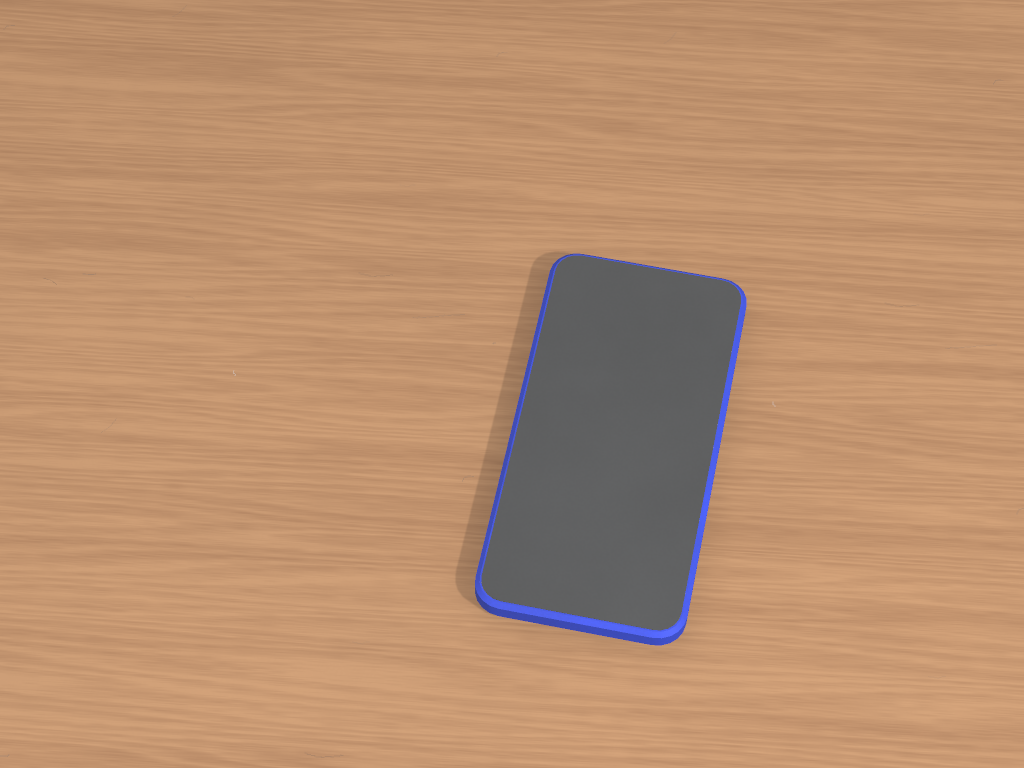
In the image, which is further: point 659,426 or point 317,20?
point 317,20

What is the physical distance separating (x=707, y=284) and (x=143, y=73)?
0.741 feet

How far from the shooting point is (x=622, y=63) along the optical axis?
96.1 cm

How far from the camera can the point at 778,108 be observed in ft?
3.117

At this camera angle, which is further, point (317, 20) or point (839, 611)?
point (317, 20)

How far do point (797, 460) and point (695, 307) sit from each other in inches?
2.58

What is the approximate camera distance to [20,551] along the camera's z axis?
84.4cm

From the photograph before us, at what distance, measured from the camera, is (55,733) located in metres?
0.809

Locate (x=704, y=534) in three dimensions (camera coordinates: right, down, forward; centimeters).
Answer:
(6.3, 4.9, 85.2)

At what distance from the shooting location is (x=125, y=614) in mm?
832

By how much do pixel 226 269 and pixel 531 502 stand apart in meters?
0.145

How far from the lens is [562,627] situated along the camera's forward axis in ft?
2.722

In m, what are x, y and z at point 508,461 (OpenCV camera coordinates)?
(-0.001, 0.026, 0.856)

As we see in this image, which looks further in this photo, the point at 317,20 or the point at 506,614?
the point at 317,20

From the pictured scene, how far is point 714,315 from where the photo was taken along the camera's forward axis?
889 mm

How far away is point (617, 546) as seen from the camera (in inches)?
33.04

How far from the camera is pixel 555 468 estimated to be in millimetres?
855

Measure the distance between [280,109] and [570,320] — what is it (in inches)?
5.64

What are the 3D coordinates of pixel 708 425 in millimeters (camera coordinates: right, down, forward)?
(65, 14, 865)

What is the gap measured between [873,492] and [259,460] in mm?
204

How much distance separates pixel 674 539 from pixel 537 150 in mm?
171
